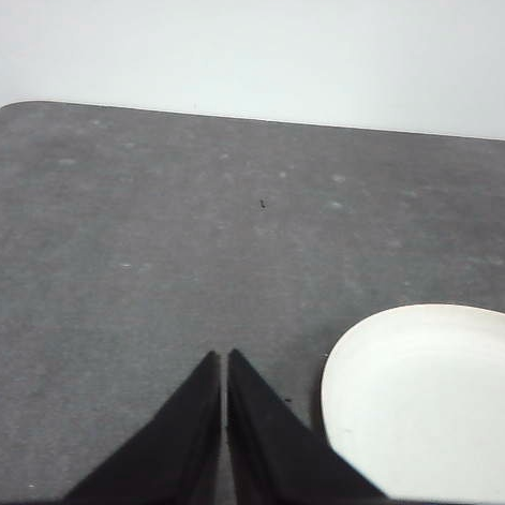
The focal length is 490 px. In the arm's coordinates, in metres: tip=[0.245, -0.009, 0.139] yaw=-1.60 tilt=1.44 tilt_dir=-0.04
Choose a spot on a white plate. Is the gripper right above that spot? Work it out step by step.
White plate: pixel (447, 402)
Going straight down, the gripper lands: below the image
Offset right in the image ≈ 0.137 m
Offset up in the image ≈ 0.112 m
Image right, in the arm's axes = (cos(yaw), sin(yaw)) = (cos(-1.60), sin(-1.60)) = (-0.029, -1.000)
Image up, in the arm's axes = (-sin(yaw), cos(yaw)) = (1.000, -0.029)
Move = offset right × image right + offset up × image up = 0.137 × (-0.029, -1.000) + 0.112 × (1.000, -0.029) = (0.108, -0.140) m
Goal = tip + move = (0.245, -0.009) + (0.108, -0.140) = (0.353, -0.149) m
Length of the move = √(0.108² + (-0.140)²) = 0.177 m
Lined up (within 0.02 m)? 0.177 ≥ 0.02, so no
